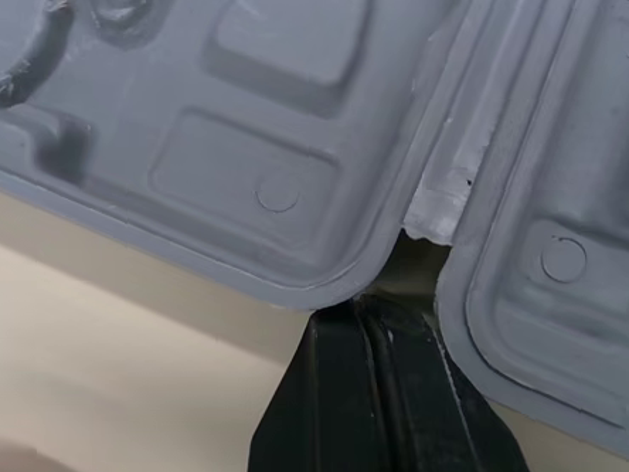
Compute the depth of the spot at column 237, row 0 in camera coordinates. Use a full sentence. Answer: The distance from the camera to the spot at column 237, row 0 is 4.2in.
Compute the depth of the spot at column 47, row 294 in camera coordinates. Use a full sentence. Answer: The distance from the camera to the spot at column 47, row 294 is 4.4in.
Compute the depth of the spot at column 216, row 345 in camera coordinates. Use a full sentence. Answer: The distance from the camera to the spot at column 216, row 345 is 4.2in.
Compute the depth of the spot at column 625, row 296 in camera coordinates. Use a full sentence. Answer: The distance from the camera to the spot at column 625, row 296 is 3.5in.
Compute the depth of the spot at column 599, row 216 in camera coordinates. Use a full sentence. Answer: The distance from the camera to the spot at column 599, row 216 is 3.7in.
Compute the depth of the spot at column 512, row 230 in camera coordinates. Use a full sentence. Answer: The distance from the camera to the spot at column 512, row 230 is 3.3in.
